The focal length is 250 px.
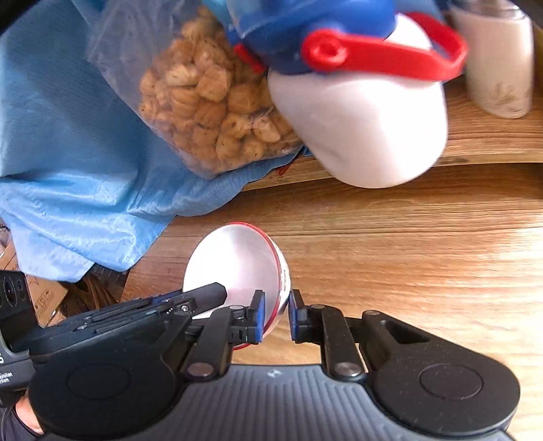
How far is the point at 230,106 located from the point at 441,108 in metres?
0.16

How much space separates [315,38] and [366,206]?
19.1 cm

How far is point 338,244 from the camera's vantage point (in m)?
0.24

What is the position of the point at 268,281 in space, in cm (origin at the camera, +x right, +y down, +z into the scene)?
(-0.4, 2.8, 15.8)

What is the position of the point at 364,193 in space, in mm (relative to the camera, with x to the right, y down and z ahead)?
(96, -46, 252)

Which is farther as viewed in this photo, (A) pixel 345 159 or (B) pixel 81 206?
(B) pixel 81 206

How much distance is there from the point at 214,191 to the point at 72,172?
0.32 meters

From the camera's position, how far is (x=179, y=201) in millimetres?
330

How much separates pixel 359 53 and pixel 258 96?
0.12 meters

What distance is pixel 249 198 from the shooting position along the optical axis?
35.4 cm

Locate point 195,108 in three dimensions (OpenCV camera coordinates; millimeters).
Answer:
(-67, -109, 185)

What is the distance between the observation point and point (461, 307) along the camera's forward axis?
152mm

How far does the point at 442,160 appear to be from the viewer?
0.488 ft

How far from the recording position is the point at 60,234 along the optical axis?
35.6 cm

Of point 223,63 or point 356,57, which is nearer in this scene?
point 356,57

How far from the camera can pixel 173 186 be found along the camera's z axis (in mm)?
358

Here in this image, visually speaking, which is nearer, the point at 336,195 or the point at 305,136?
the point at 305,136

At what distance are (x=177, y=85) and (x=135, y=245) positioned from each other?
398 millimetres

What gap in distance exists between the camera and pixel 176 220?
0.45 metres

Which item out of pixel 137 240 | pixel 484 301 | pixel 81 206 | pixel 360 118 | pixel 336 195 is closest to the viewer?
pixel 360 118

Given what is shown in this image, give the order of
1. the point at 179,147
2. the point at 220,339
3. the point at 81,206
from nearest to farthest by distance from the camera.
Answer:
the point at 220,339, the point at 179,147, the point at 81,206

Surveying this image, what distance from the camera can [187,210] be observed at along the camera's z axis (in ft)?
1.12

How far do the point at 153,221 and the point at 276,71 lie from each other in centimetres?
42.7
